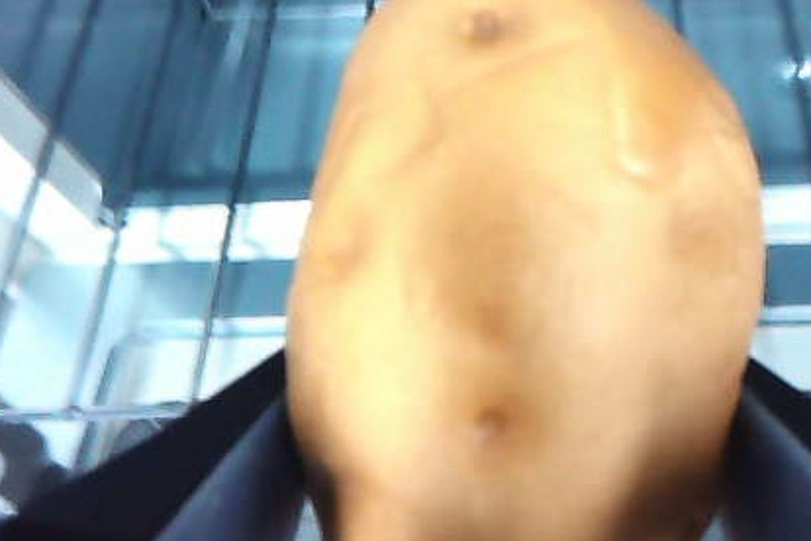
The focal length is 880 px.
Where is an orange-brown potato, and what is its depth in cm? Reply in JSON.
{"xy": [529, 306], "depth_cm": 8.4}
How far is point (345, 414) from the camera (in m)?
0.088
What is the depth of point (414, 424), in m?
0.084
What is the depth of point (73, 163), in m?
0.197
